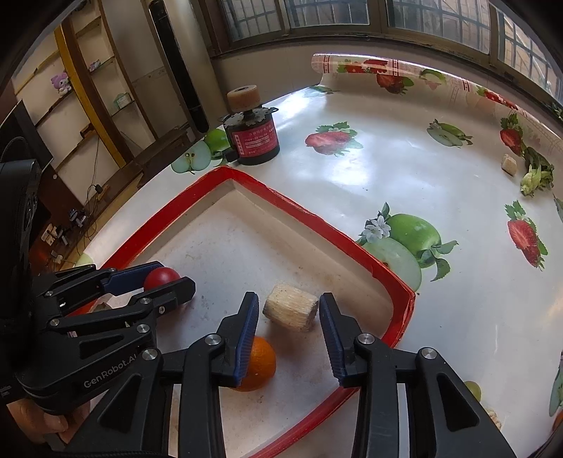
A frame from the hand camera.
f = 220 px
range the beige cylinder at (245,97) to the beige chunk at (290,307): 20cm
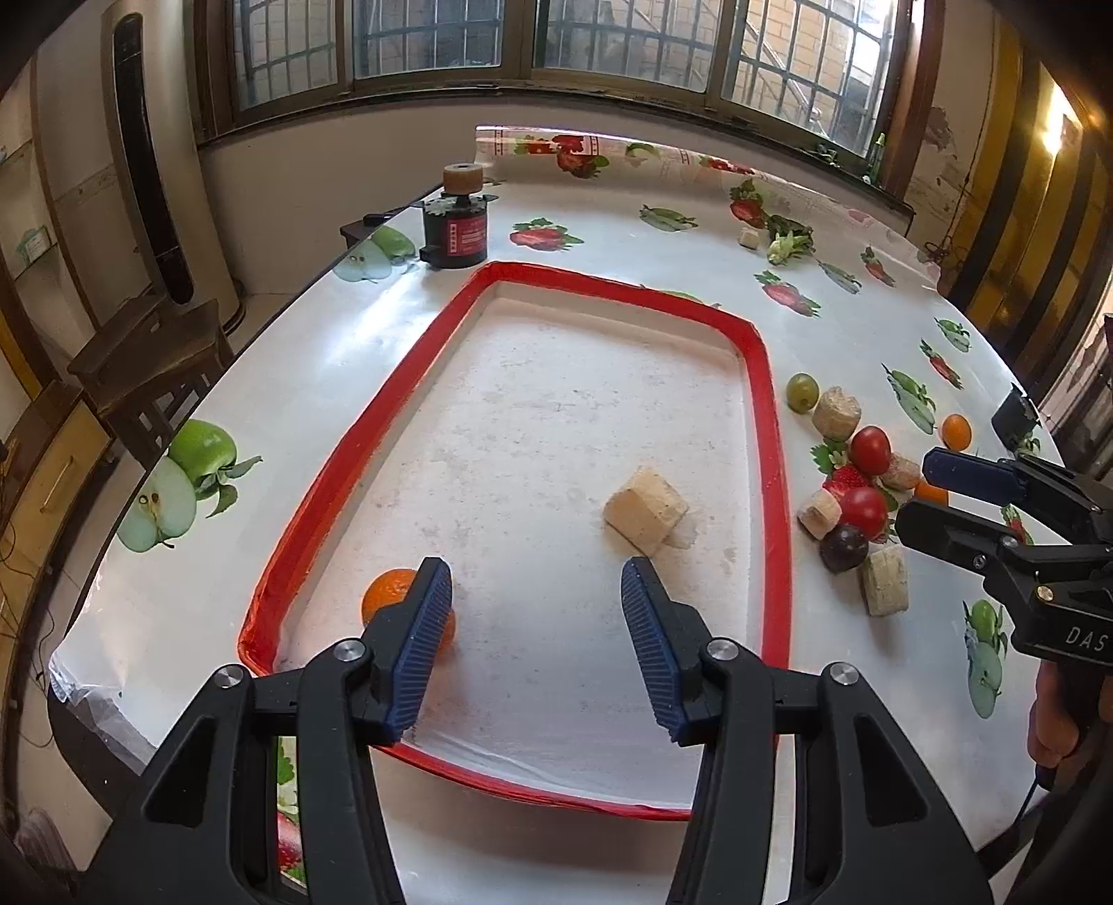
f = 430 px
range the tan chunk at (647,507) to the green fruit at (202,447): 24cm
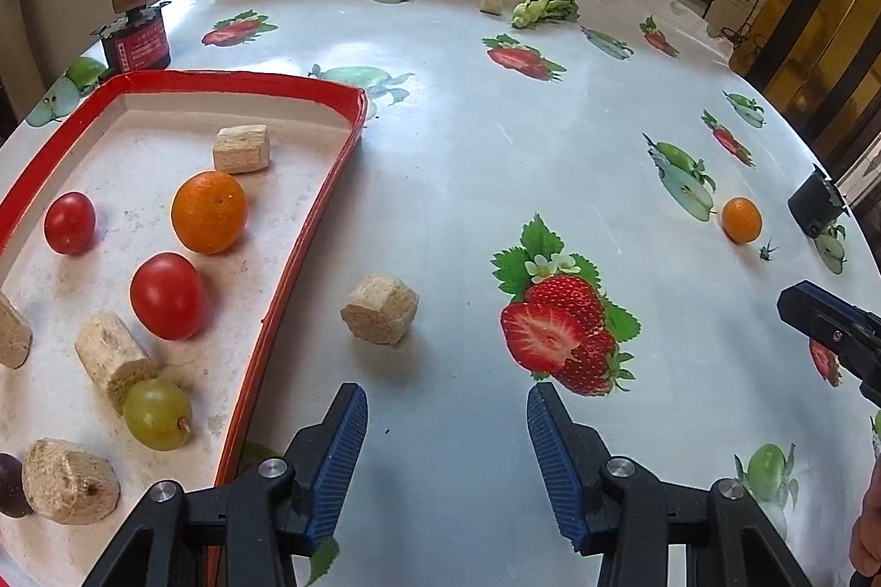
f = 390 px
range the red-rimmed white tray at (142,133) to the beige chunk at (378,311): 21cm
